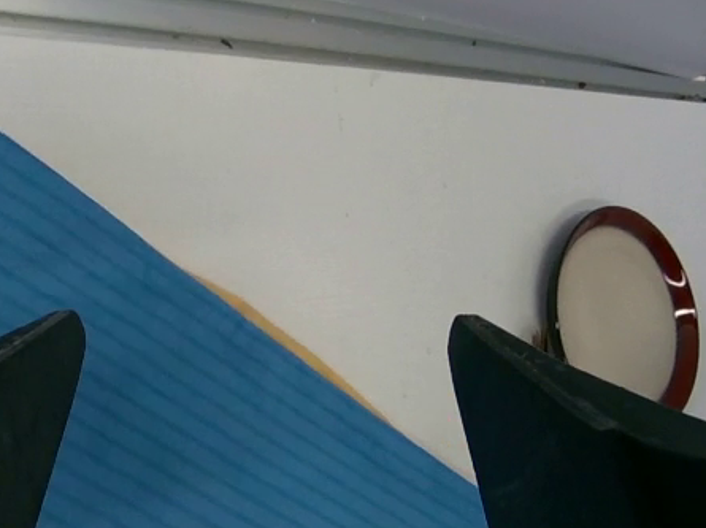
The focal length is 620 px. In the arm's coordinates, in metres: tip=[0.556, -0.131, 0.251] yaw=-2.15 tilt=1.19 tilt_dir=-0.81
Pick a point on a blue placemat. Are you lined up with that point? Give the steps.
Blue placemat: pixel (226, 489)
Going straight down, the gripper lands at: (74, 369)
Gap right in the picture: about 0.091 m
Gap up in the picture: about -0.067 m
Picture right, in the arm's axes = (cos(yaw), sin(yaw)) = (cos(-2.15), sin(-2.15)) = (-0.547, -0.837)
Picture up, in the arm's axes = (-sin(yaw), cos(yaw)) = (0.837, -0.547)
Move = gap right * picture right + gap up * picture up = 0.091 * (-0.547, -0.837) + (-0.067) * (0.837, -0.547) = (-0.106, -0.040) m
New position = tip + move = (0.556, -0.131) + (-0.106, -0.040) = (0.450, -0.171) m
Length of the move = sqrt((-0.106)^2 + (-0.040)^2) = 0.113 m
Lined up (within 0.02 m)? 0.113 >= 0.02, so no
